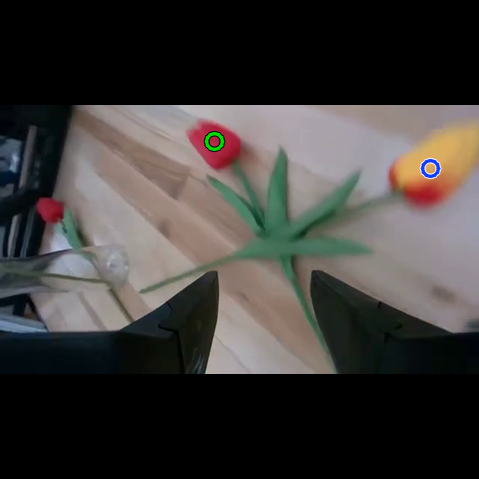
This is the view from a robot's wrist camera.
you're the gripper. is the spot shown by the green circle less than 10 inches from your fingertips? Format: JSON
{"value": true}
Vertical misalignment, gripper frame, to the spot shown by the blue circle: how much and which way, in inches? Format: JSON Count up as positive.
{"up_in": 1.9}
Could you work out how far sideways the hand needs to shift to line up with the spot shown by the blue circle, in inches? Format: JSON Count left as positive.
{"left_in": -3.5}
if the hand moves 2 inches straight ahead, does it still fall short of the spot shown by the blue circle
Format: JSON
{"value": false}
